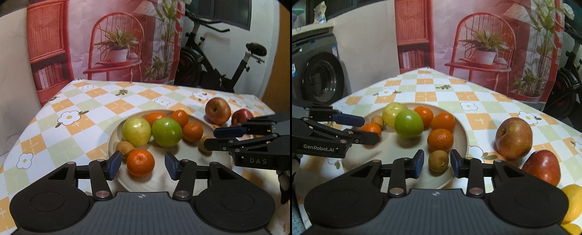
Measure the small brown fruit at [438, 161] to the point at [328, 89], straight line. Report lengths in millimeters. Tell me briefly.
Around 1203 mm, point to point.
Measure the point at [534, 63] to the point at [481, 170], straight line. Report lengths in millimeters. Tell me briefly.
Around 1036 mm, point to point.
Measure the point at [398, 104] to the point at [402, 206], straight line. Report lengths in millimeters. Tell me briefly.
Around 202 mm, point to point.
